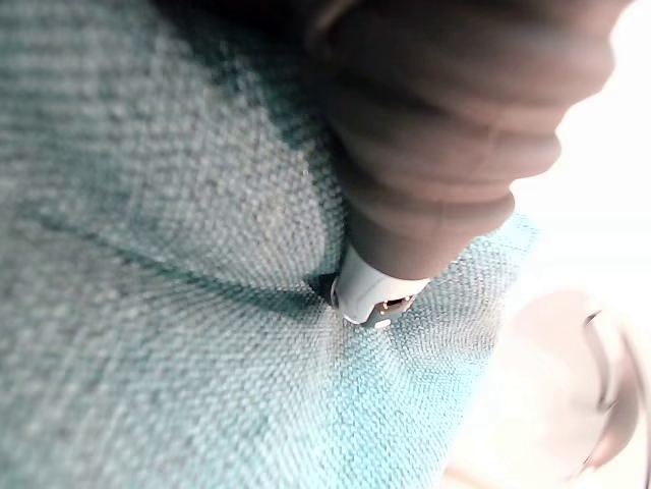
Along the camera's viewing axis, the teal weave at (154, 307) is 6.5 centimetres out.
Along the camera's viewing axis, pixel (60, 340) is 5.3 centimetres out.
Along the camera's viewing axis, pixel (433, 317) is 11.7 centimetres out.
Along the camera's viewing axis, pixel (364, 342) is 10.8 centimetres out.
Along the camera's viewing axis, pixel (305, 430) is 8.5 centimetres out.
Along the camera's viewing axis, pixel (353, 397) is 9.9 centimetres out.
